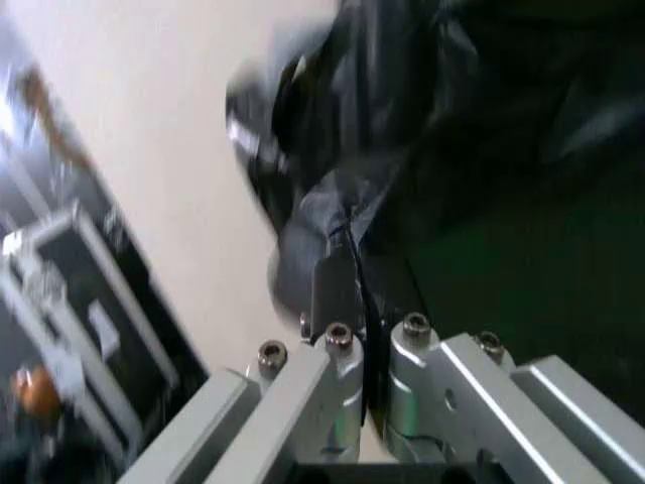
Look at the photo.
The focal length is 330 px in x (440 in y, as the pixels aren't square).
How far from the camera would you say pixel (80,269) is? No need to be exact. About 96 centimetres.
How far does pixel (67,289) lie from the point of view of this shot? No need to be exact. About 93 centimetres.
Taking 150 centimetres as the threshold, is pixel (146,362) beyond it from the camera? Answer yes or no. No.
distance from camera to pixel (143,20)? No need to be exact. About 40 centimetres.
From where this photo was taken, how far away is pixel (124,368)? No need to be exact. About 98 centimetres.
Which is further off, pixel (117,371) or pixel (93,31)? Pixel (117,371).
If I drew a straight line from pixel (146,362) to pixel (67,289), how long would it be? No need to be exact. About 27 centimetres.
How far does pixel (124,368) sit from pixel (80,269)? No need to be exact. About 25 centimetres.
